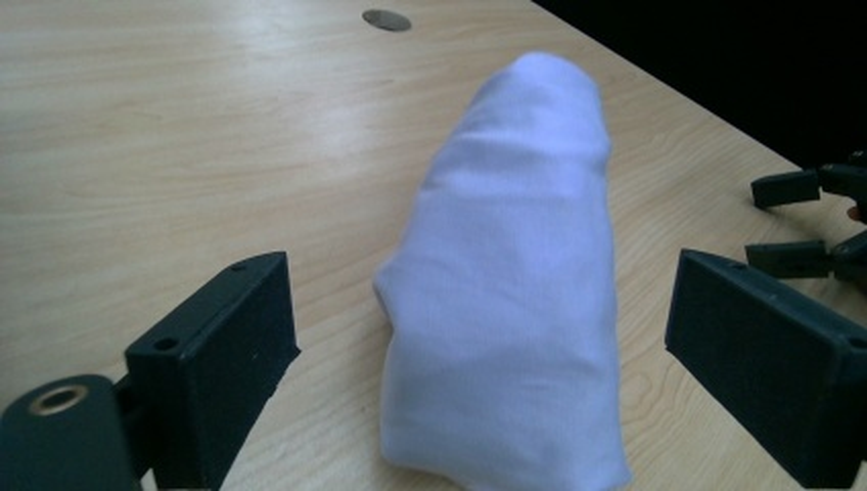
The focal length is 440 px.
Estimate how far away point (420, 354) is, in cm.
13.9
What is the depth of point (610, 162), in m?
0.347
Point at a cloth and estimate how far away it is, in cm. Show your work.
Location: (522, 277)
Edges: (374, 279), (613, 270)
Apparent span = sqrt((613 - 374)^2 + (279 - 270)^2) = 239 px
True span ≈ 8.1 cm
Distance from the camera = focal length * true span / apparent span = 440 * 8.1 / 239 = 14.9 cm
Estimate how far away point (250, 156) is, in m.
0.259
